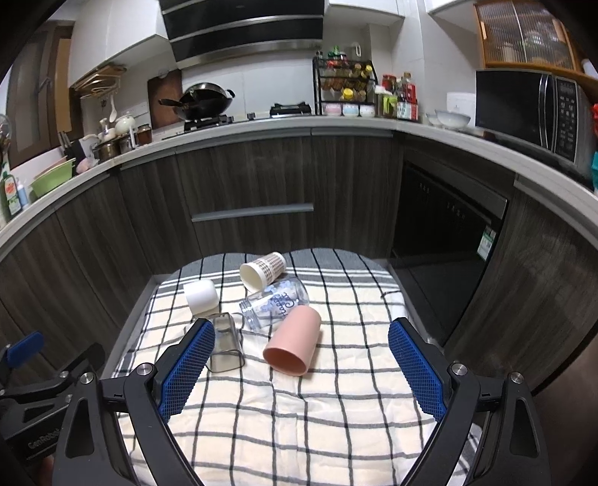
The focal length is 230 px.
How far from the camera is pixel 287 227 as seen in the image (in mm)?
1118

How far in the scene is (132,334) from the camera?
3.061 ft

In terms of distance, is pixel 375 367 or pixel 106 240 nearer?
pixel 375 367

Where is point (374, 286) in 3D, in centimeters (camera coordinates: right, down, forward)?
(17.2, 9.8, 50.6)

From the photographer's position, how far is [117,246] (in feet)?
3.006

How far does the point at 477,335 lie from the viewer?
1.572ft

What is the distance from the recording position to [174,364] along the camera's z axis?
71mm

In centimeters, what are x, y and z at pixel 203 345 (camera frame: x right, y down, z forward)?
(-4.4, 4.6, 9.3)

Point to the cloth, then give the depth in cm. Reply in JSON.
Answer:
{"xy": [298, 413], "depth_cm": 27.6}

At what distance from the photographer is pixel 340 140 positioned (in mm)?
907

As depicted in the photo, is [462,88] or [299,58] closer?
[462,88]

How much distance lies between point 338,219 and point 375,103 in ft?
2.346

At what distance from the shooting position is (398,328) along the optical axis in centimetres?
9.7

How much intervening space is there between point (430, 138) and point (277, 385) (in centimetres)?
85.4

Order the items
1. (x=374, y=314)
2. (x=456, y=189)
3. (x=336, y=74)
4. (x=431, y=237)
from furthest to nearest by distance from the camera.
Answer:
(x=336, y=74), (x=431, y=237), (x=456, y=189), (x=374, y=314)

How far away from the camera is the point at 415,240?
2.950ft

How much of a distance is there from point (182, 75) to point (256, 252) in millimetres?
1307

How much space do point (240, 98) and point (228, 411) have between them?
1559 mm
